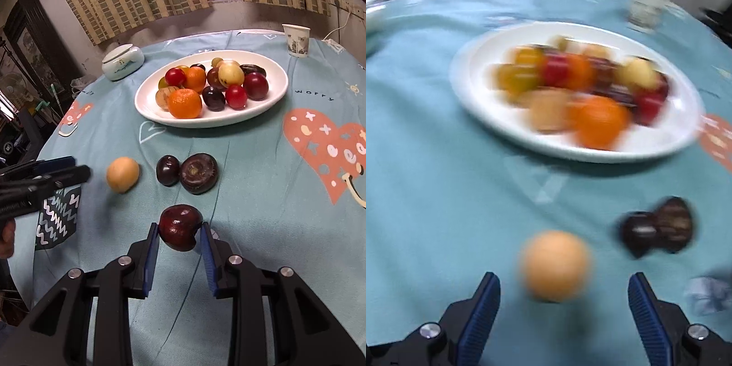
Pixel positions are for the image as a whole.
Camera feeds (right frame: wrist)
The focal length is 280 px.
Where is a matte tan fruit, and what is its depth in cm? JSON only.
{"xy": [555, 266], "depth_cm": 15.1}
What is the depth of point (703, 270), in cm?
20.0
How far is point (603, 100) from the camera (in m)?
0.21
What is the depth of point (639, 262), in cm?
19.5
